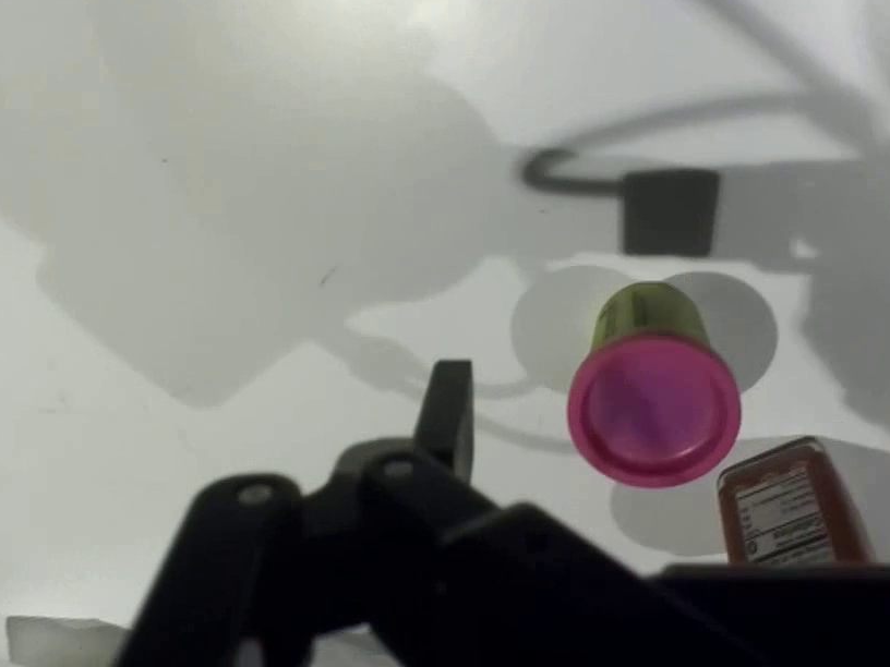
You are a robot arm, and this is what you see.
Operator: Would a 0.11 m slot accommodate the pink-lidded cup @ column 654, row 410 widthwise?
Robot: Yes.
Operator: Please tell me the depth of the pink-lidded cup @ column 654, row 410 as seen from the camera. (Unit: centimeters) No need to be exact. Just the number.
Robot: 24
